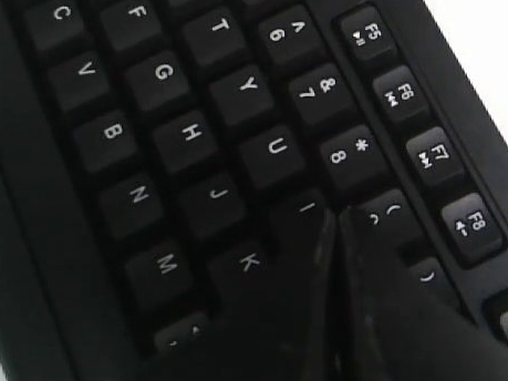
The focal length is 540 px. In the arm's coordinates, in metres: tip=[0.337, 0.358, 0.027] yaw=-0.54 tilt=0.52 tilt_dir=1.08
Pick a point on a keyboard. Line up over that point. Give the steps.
Keyboard: pixel (142, 47)
Going straight down, the gripper lands at: (335, 268)
Gap right in the image ≈ -0.055 m
Gap up in the image ≈ 0.059 m
Image right, in the arm's axes = (cos(yaw), sin(yaw)) = (cos(-0.54), sin(-0.54)) = (0.858, -0.514)
Image up, in the arm's axes = (-sin(yaw), cos(yaw)) = (0.514, 0.858)
Move = gap right × image right + gap up × image up = -0.055 × (0.858, -0.514) + 0.059 × (0.514, 0.858) = (-0.017, 0.079) m
Target = tip + move = (0.337, 0.358) + (-0.017, 0.079) = (0.320, 0.437) m
Length of the move = √((-0.017)² + 0.079²) = 0.081 m
Lined up before the move (within 0.02 m)? 0.081 ≥ 0.02, so no
